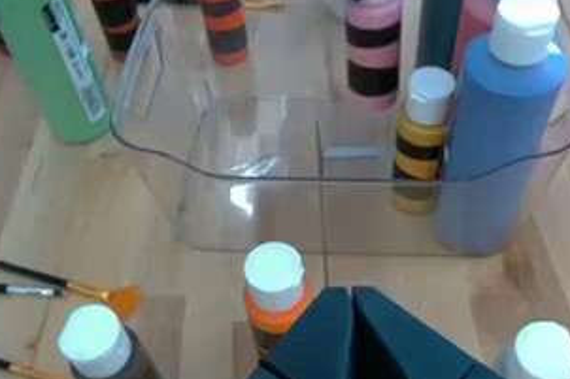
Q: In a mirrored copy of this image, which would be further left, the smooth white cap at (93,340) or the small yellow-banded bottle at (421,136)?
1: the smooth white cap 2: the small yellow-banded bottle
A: 2
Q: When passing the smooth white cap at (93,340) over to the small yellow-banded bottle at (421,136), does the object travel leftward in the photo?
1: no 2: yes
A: 1
